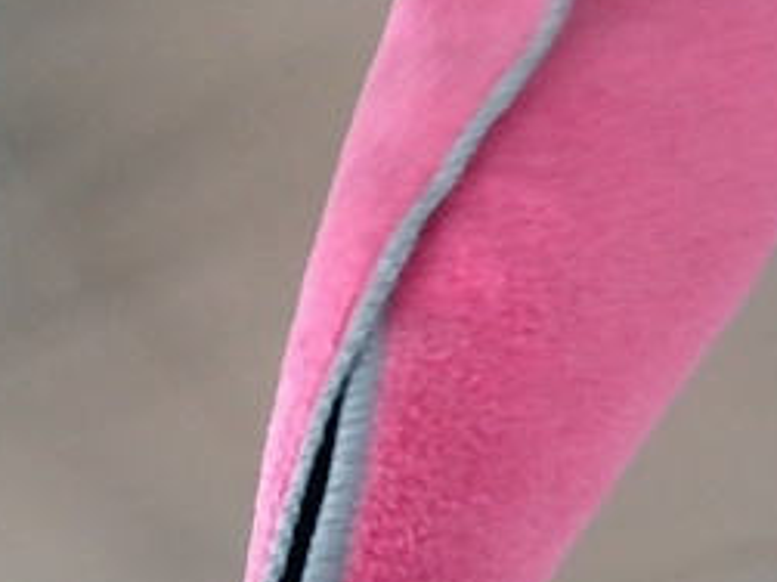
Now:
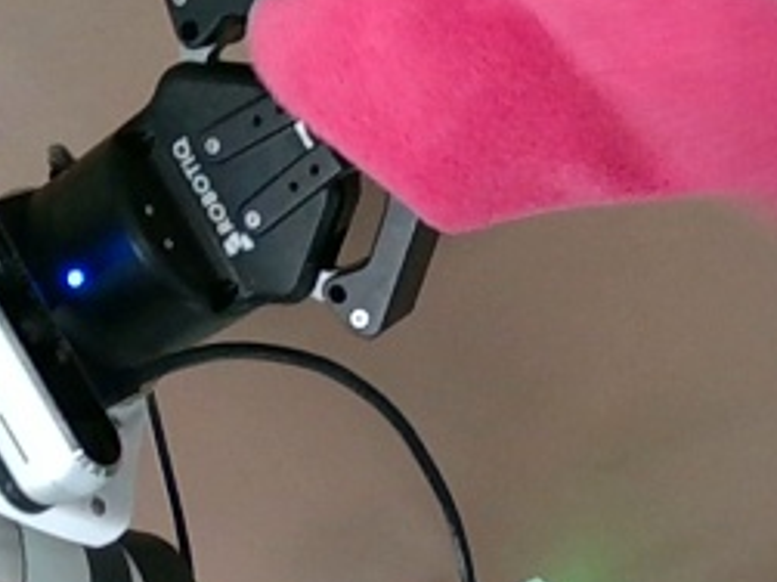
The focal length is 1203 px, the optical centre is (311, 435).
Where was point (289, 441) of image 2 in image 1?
[143, 441]
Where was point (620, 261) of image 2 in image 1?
hidden
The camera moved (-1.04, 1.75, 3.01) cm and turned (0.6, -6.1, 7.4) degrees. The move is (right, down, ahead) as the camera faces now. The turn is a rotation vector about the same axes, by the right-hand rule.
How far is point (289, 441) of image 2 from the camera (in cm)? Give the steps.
Match in image 1: (143, 441)
Lens distortion: small
Corrected for the turn = (143, 441) rotated by (-0.6, 6.1, -7.4) degrees = (275, 467)
Parallax in y = 467 − 441 = 26 px
Pixels from centre = 467 − 435 = 32 px
Depth = (focal length × move down − pixels from centre × move ahead) / parallax = (1203 × 1.75 − 32 × 3.01) / 26 = (2105.25 − 96.32) / 26 = 2008.93 / 26 = 77.3 cm
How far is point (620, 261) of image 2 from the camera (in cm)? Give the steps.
Match in image 1: hidden, so can't triangulate
Depth ≈ 61.0 cm
